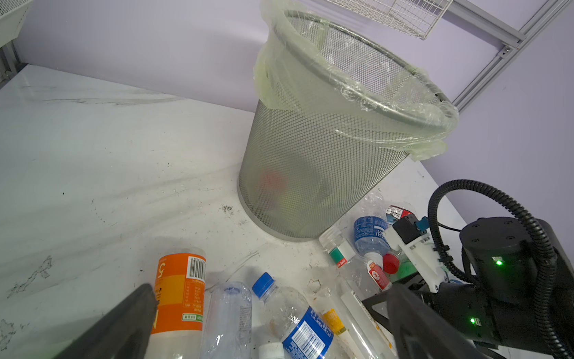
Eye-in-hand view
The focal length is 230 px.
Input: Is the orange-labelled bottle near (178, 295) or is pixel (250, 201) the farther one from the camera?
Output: pixel (250, 201)
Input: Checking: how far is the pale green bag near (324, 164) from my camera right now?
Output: 297 millimetres
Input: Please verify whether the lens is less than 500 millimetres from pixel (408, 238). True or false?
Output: true
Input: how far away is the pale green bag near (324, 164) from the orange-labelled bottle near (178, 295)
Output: 222 millimetres
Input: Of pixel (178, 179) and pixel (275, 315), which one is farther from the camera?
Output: pixel (178, 179)
